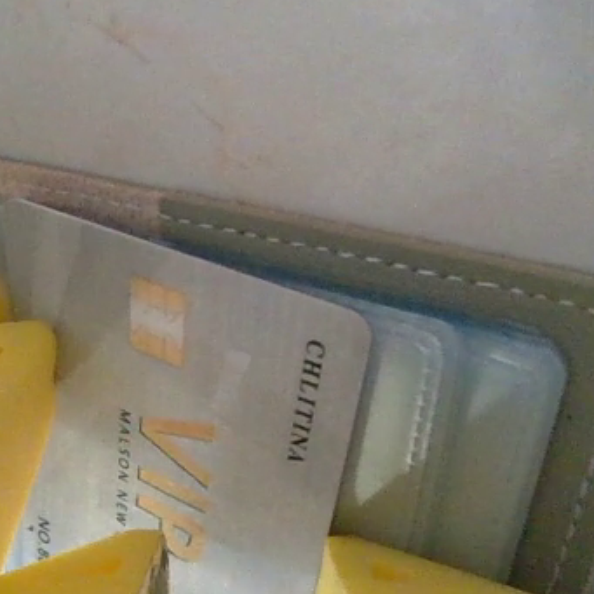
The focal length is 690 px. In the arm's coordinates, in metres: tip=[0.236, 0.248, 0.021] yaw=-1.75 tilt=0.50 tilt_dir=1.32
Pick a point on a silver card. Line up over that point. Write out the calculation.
Silver card: pixel (204, 425)
Going straight down, the gripper lands at: (259, 541)
Gap right in the picture ≈ -0.010 m
Gap up in the picture ≈ 0.016 m
Picture right, in the arm's axes = (cos(yaw), sin(yaw)) = (cos(-1.75), sin(-1.75)) = (-0.178, -0.984)
Picture up, in the arm's axes = (-sin(yaw), cos(yaw)) = (0.984, -0.178)
Move = gap right × picture right + gap up × picture up = -0.010 × (-0.178, -0.984) + 0.016 × (0.984, -0.178) = (0.018, 0.007) m
Goal = tip + move = (0.236, 0.248) + (0.018, 0.007) = (0.254, 0.255) m
Distance to move = √(0.018² + 0.007²) = 0.019 m
Lined up before moving (within 0.02 m)? 0.019 < 0.02, so yes
